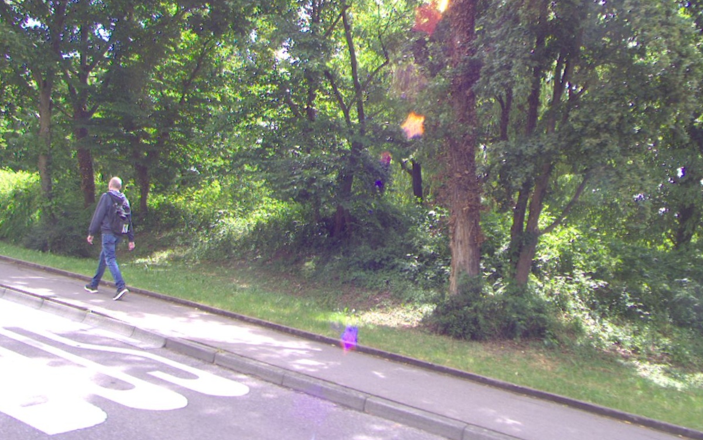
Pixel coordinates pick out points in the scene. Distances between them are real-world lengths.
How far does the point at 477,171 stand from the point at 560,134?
6.57 ft

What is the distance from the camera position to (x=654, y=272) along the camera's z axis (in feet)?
42.5

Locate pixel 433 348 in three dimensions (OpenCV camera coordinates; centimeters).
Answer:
(118, 178, 820)

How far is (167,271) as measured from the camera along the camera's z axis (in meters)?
14.8

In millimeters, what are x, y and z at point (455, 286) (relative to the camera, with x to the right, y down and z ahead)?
(1911, 1170, 10522)

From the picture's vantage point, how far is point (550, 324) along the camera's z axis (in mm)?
10302

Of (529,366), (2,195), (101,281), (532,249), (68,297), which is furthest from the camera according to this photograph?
(2,195)

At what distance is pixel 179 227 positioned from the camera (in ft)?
64.4

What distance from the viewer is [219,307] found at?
30.6 ft

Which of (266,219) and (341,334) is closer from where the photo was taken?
(341,334)

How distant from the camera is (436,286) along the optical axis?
42.4 feet

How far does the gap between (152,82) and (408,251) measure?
9.72m

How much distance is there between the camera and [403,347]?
7.96 meters

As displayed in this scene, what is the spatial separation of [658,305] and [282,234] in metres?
10.3

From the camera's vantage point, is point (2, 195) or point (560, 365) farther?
point (2, 195)

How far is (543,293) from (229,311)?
6.25 meters

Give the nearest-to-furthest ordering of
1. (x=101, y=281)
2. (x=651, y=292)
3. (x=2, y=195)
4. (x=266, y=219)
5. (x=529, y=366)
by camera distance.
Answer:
1. (x=529, y=366)
2. (x=101, y=281)
3. (x=651, y=292)
4. (x=266, y=219)
5. (x=2, y=195)

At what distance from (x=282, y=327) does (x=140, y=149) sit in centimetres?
1154

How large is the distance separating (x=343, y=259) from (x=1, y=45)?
31.3 feet

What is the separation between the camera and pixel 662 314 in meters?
11.5

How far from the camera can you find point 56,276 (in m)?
11.1

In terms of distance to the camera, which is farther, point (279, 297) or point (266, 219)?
point (266, 219)

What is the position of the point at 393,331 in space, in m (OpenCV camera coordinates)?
(0.68, 1.72, 9.23)
